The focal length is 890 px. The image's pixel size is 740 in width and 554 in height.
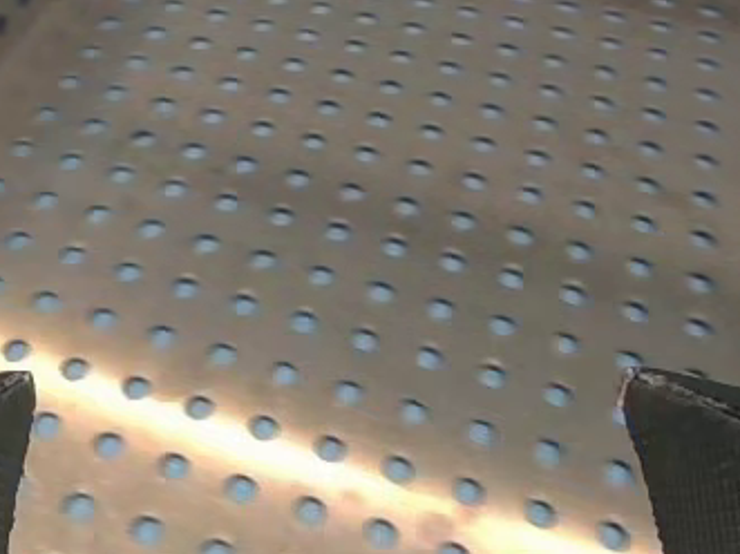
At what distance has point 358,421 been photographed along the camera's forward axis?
218mm

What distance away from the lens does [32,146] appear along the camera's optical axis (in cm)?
26.0

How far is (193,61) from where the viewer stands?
0.954ft

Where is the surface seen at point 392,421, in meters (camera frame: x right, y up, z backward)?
(0.005, -0.035, -0.220)

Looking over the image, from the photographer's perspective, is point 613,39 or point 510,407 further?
point 613,39

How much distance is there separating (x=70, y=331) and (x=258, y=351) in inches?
1.93

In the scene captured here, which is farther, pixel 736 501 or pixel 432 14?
pixel 432 14

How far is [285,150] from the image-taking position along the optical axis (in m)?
0.272

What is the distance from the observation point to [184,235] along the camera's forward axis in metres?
0.245

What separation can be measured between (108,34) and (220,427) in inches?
6.09

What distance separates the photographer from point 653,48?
0.326m

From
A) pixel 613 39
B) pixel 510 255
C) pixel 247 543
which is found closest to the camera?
pixel 247 543

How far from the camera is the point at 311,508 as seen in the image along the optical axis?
0.670 feet

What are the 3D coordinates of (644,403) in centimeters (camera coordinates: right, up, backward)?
(3.0, -1.4, -10.5)

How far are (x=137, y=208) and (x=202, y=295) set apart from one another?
0.121 feet

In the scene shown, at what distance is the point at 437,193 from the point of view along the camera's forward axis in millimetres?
269

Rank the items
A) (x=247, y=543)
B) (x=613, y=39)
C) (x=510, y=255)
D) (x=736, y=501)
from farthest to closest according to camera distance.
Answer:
(x=613, y=39) → (x=510, y=255) → (x=247, y=543) → (x=736, y=501)

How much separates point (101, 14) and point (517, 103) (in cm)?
14.4

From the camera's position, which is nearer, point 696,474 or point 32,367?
point 696,474

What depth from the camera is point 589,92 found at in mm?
306

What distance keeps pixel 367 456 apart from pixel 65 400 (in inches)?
2.94

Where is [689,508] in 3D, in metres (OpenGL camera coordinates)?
(0.032, -0.024, -0.095)

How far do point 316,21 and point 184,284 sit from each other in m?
0.121
